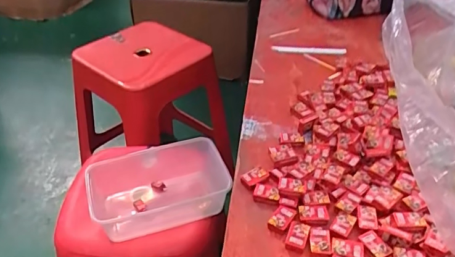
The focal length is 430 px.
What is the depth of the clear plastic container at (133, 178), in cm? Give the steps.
Edges: (88, 208), (228, 170)
Physical span ≈ 27.1 cm
Span in the image = √((228 - 88)² + (208 - 170)²) = 145 px
Depth = focal length × physical span / span in the image = 430 × 27.1 / 145 = 80.4 cm
